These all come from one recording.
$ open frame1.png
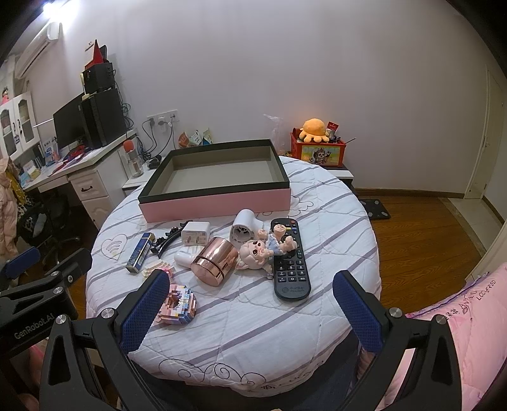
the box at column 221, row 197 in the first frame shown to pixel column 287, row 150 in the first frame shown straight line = 112 centimetres
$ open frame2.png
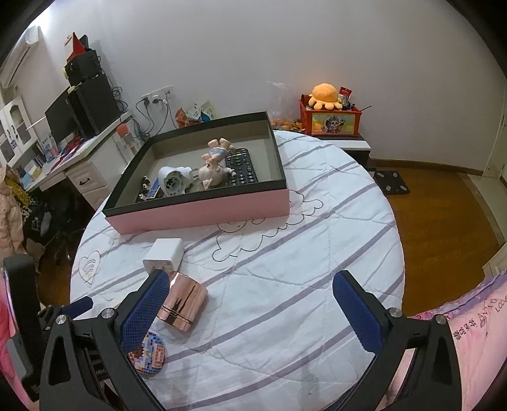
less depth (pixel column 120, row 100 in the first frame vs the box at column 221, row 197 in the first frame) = the box at column 221, row 197 in the first frame
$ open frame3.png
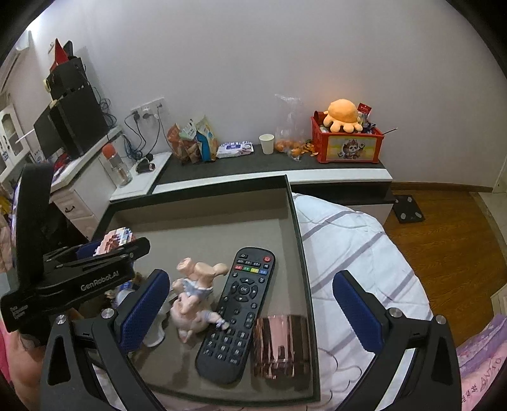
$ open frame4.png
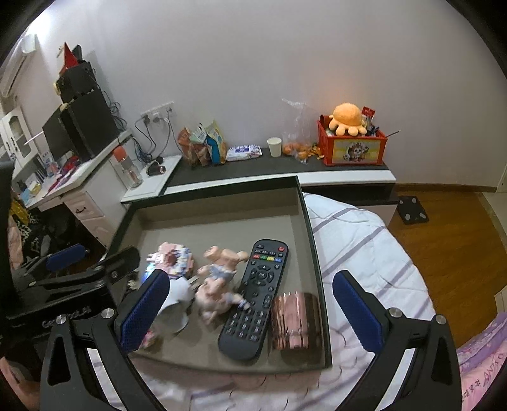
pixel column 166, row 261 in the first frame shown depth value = 28 centimetres
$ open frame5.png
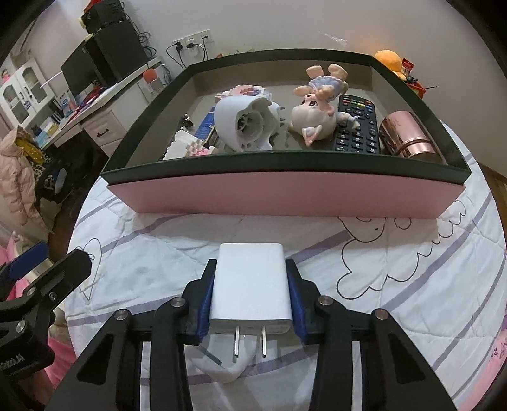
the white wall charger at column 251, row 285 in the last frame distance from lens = 9 centimetres
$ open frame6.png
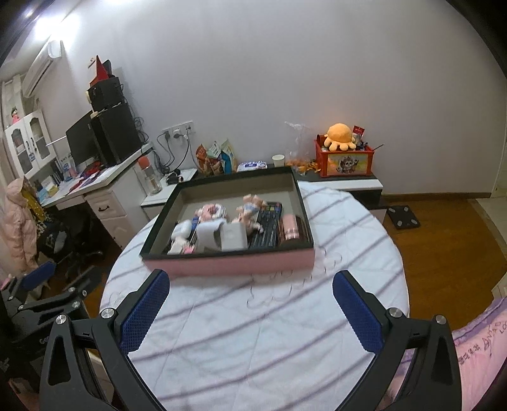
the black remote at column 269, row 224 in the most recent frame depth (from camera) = 35 centimetres
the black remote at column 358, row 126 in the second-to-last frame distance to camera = 14 centimetres
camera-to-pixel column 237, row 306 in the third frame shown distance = 17 centimetres
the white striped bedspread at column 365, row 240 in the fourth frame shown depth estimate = 23 centimetres
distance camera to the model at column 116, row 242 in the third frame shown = 18 centimetres
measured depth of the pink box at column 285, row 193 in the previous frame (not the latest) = 12 centimetres
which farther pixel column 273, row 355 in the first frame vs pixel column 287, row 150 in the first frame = pixel column 287, row 150 in the first frame
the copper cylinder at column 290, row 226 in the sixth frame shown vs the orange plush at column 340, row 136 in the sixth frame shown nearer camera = the copper cylinder
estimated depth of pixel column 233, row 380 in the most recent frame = 17 centimetres
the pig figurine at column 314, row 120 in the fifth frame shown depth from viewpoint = 14 centimetres
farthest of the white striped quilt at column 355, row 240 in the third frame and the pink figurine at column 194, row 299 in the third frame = the white striped quilt
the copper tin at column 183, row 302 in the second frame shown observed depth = 17 centimetres
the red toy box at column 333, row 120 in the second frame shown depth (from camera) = 90 centimetres
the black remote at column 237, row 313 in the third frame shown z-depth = 17 centimetres
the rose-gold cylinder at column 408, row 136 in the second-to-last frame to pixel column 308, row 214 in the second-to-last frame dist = 10 centimetres
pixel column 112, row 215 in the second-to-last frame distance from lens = 18 centimetres
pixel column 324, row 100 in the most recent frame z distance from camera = 97 centimetres
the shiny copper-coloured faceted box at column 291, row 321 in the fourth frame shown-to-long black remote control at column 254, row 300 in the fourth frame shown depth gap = 4 centimetres
